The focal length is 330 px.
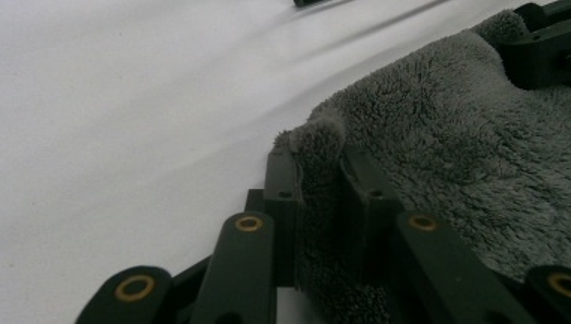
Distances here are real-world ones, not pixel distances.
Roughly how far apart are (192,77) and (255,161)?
0.04 m

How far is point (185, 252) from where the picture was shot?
0.10 metres

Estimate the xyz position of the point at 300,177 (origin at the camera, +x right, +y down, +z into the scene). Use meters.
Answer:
(0.004, 0.004, 0.088)

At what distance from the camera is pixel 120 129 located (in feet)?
0.36

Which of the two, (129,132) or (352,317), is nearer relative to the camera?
(352,317)

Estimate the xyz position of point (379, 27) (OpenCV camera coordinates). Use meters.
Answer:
(0.046, -0.066, 0.159)

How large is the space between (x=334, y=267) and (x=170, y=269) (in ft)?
0.16

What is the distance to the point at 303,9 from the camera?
0.496 ft

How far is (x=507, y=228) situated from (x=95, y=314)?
10.5 centimetres

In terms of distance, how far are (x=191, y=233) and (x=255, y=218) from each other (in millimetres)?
41

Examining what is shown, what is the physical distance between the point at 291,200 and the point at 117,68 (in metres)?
0.09

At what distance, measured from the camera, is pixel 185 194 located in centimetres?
10.8

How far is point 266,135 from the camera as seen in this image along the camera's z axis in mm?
122

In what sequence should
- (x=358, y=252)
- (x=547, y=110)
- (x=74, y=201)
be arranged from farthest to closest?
(x=547, y=110), (x=74, y=201), (x=358, y=252)

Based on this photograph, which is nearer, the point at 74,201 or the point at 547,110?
the point at 74,201

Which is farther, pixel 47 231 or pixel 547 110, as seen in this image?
pixel 547 110

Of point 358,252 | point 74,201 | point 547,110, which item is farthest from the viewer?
point 547,110

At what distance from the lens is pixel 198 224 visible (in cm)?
10.5

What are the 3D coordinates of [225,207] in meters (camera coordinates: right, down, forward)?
(-0.020, 0.015, 0.109)

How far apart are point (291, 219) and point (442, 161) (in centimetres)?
5.8

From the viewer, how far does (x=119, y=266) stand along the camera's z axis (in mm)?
95

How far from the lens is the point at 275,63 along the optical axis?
0.445 feet

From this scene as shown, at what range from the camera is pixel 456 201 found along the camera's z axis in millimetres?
99
